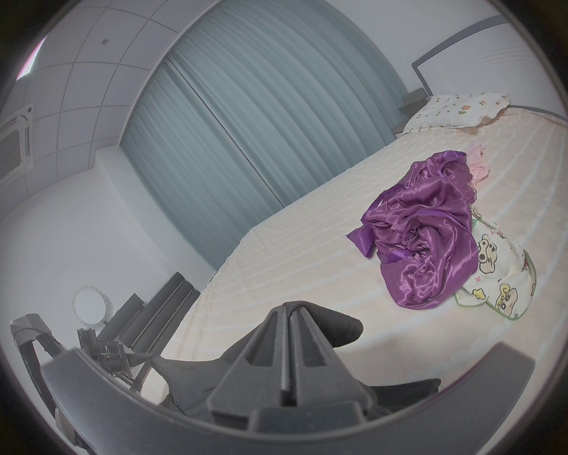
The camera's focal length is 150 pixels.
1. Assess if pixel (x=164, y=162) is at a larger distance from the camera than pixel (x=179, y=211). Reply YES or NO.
NO
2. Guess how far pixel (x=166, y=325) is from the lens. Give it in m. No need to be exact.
1.4
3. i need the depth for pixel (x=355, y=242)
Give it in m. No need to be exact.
0.4
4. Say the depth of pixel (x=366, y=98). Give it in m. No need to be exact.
1.0
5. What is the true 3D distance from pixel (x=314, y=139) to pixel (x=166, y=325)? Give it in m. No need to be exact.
2.6
